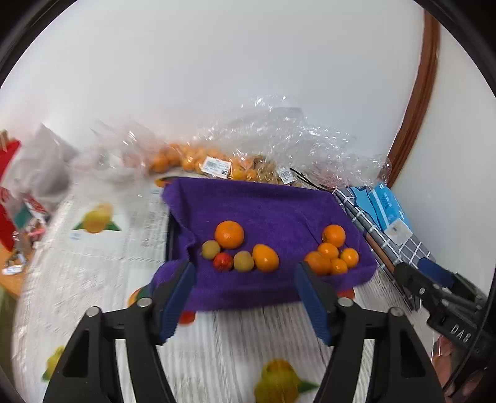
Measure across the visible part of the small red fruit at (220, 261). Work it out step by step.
Real size ≈ 2.4 cm
Endpoints: (213, 261), (232, 261)
Apparent size = 232 - 213 = 19 px
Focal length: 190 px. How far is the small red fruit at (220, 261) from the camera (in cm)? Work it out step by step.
Depth = focal length · real size / apparent size = 190 · 2.4 / 19 = 24.0 cm
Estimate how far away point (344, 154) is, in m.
0.510
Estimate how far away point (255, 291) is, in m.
0.196
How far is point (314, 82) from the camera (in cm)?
38.9
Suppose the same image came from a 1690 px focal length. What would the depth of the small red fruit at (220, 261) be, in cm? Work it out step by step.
Depth = focal length · real size / apparent size = 1690 · 2.4 / 19 = 213.5 cm
